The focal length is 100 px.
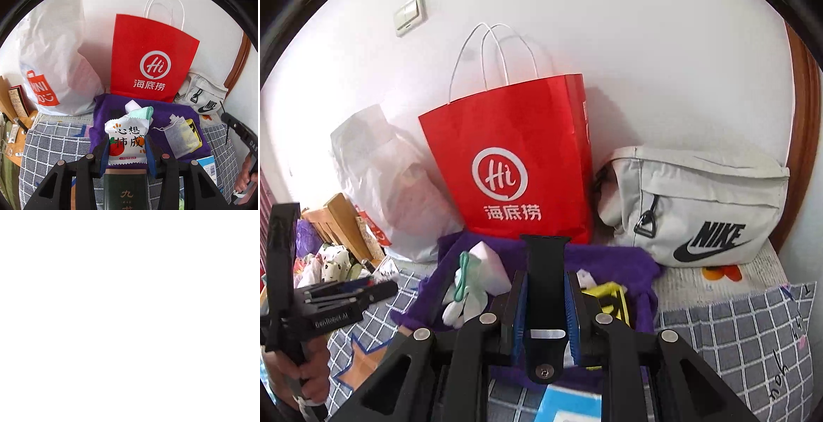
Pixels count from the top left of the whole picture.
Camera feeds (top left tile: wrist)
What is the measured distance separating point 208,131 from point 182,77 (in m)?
0.276

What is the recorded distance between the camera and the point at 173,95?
1.026ft

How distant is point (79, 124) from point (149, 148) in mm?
230

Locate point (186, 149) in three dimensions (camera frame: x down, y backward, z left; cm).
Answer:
(10.8, -24.0, -17.5)

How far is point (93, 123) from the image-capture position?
248 mm

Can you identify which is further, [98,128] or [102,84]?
[102,84]

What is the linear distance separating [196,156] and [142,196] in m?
0.219

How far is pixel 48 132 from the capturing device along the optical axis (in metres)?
0.217

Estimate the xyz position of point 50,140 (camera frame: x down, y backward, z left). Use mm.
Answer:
(78, -206, 215)

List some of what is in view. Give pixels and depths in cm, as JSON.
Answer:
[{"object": "packet", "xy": [127, 142], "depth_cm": 10.8}]

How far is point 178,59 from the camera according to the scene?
0.213 m

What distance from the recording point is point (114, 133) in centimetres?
11.8

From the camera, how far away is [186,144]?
246mm

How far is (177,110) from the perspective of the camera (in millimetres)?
334

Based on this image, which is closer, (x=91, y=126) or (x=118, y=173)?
(x=118, y=173)

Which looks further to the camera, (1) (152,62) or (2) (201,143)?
(2) (201,143)

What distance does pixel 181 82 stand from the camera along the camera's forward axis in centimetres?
27.5

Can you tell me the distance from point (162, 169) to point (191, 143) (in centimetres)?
24.5
